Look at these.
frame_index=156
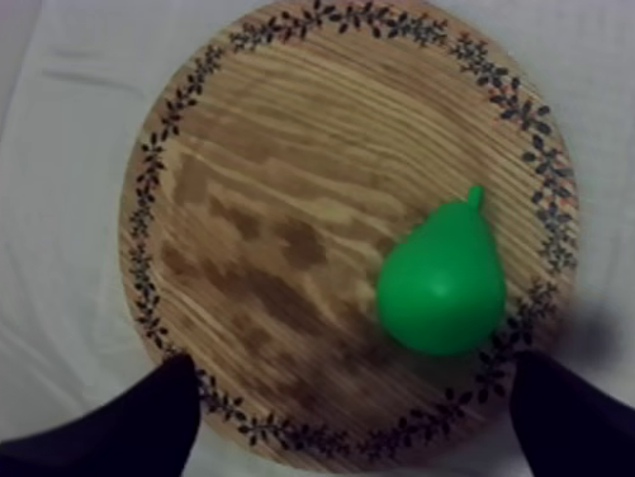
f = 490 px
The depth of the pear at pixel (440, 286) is 9.0 inches.
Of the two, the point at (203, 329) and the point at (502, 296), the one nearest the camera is the point at (502, 296).
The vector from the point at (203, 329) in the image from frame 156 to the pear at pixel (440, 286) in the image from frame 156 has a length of 7.5 inches.
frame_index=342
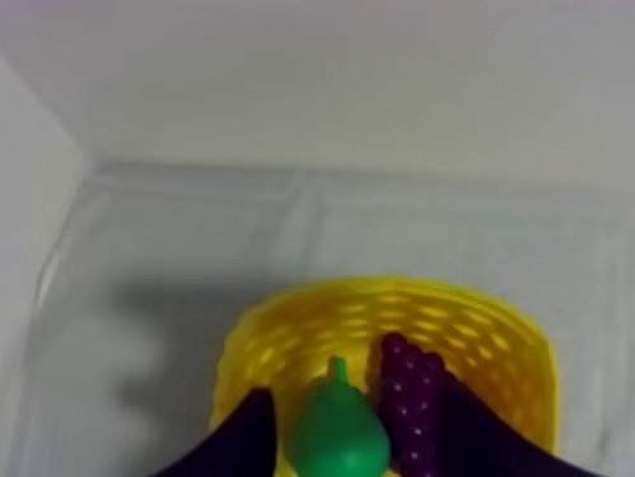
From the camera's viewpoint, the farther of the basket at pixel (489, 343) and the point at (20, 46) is the point at (20, 46).
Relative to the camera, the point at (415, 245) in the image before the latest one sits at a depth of 9.7 inches.
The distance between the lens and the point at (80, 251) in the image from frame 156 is 16.7 inches.
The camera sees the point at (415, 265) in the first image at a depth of 9.4 inches.
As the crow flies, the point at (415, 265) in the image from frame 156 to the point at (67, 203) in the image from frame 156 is 13.9 inches.
